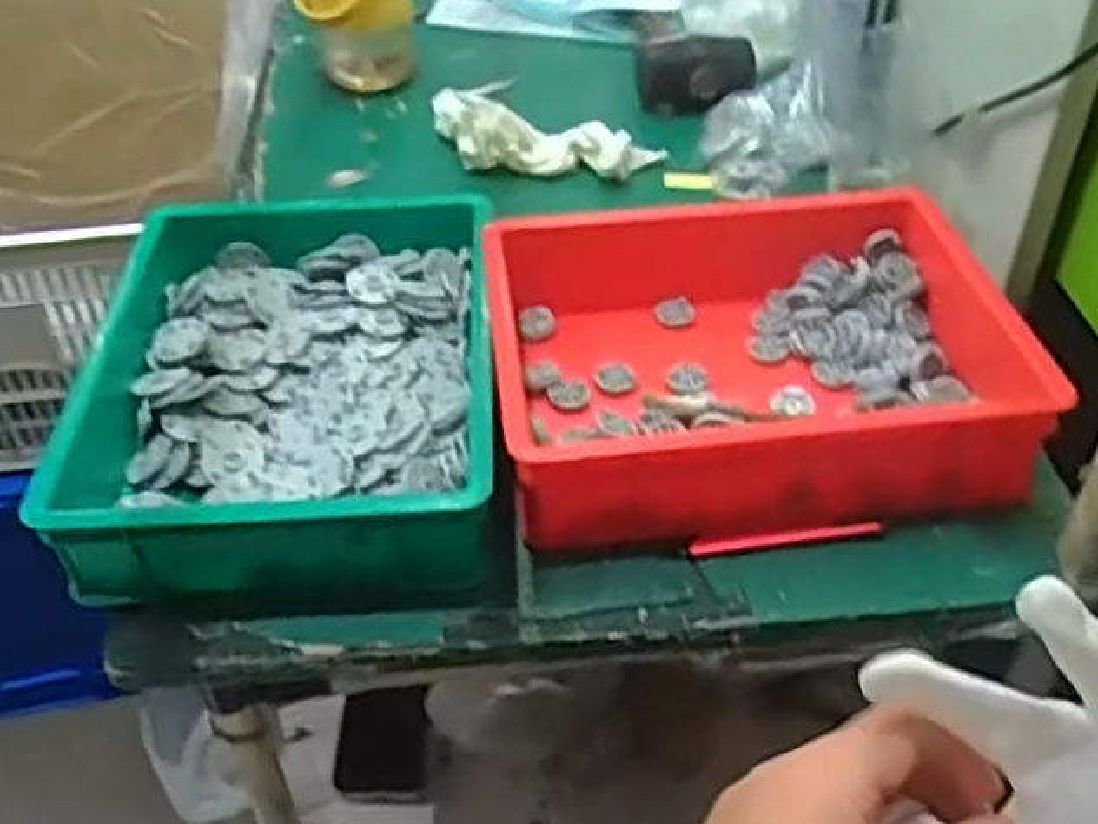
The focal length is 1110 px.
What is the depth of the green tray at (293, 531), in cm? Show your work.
Edges: (25, 493), (494, 493)
Physical size ≈ 33.9 cm
Apparent size = 494 − 25 = 469 px
Depth = focal length × physical size ÷ apparent size = 1110 × 33.9 ÷ 469 = 80.2 cm
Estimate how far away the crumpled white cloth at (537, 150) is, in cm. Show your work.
Edges: (435, 130), (666, 152)
Physical size ≈ 23.6 cm
Apparent size = √((666 − 435)² + (152 − 130)²) = 232 px
Depth = focal length × physical size ÷ apparent size = 1110 × 23.6 ÷ 232 = 112.9 cm
